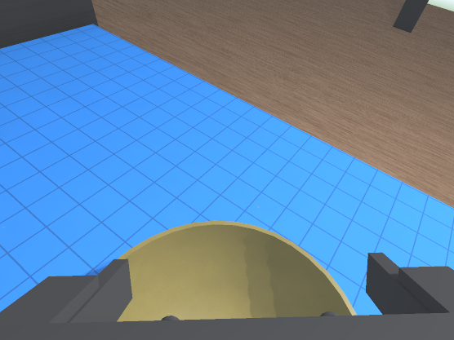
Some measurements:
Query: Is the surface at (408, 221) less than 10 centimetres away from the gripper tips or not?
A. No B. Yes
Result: A
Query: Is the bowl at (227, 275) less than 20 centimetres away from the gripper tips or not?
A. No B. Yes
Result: B
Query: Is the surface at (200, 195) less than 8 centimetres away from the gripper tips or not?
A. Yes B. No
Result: B
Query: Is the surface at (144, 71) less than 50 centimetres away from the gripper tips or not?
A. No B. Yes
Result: B
